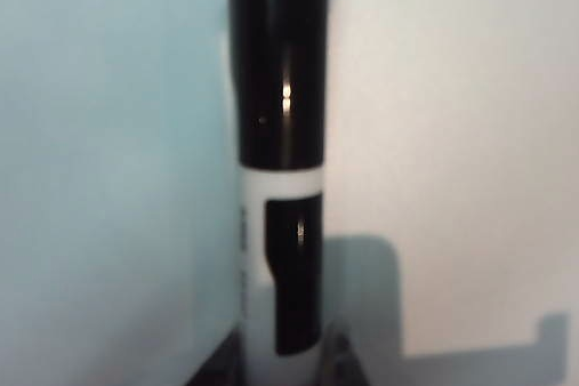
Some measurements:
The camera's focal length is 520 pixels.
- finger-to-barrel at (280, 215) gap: 30 millimetres
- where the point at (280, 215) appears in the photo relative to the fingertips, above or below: above
